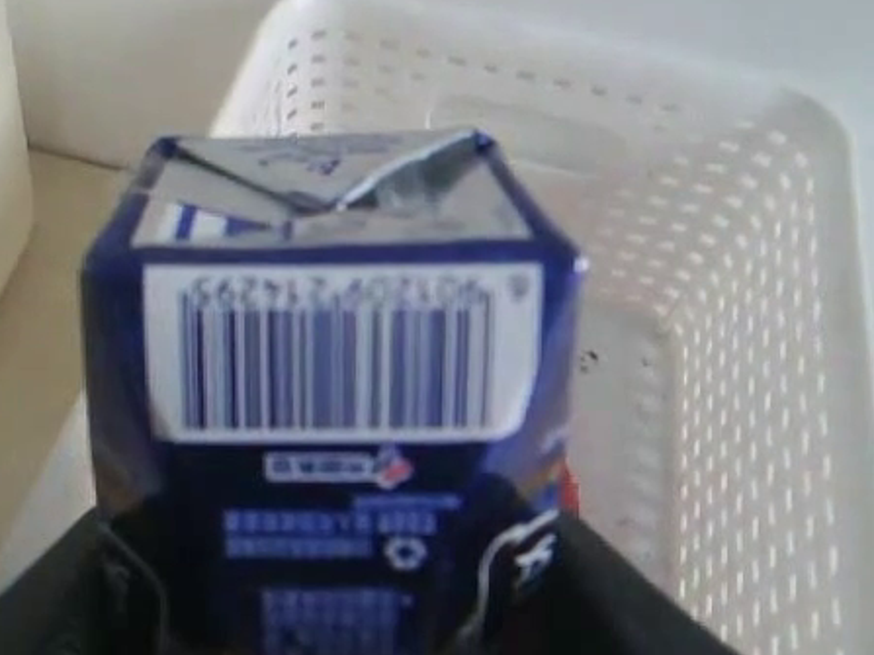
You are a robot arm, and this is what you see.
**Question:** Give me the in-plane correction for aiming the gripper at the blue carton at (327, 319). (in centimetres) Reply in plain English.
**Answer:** Just 0.2 centimeters to the left and 4.5 centimeters up.

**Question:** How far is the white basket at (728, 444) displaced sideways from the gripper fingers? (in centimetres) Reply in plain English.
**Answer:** Probably 10.0 centimeters to the right.

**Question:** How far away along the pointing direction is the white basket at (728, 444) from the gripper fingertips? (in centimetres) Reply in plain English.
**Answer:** That'd be 11.3 centimeters.

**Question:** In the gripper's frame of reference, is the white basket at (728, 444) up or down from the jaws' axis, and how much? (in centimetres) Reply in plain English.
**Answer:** The up/down move of the end effector in its own frame that lines it up with the white basket at (728, 444) is 4.2 centimeters down.

